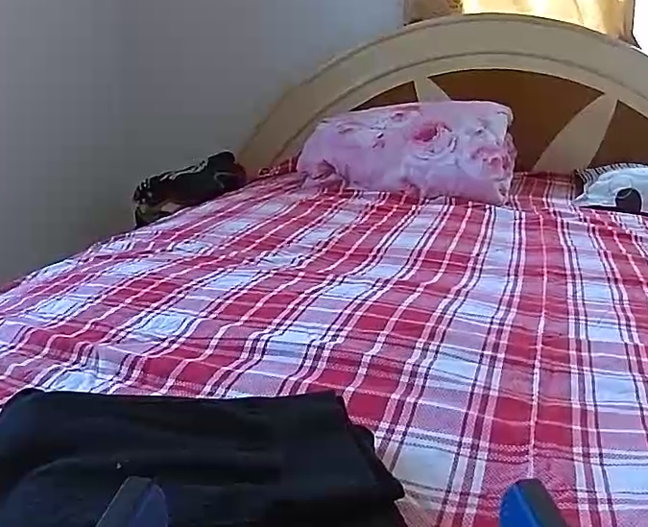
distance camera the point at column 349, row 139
1528 millimeters.

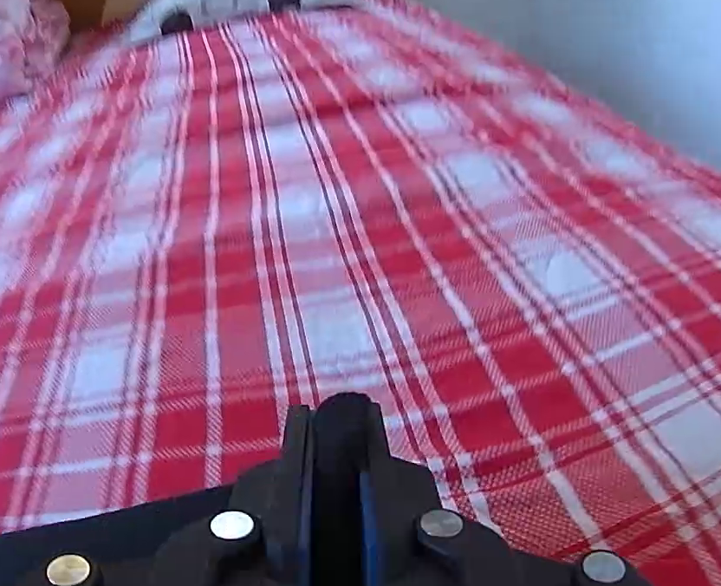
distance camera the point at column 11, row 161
669 millimeters.

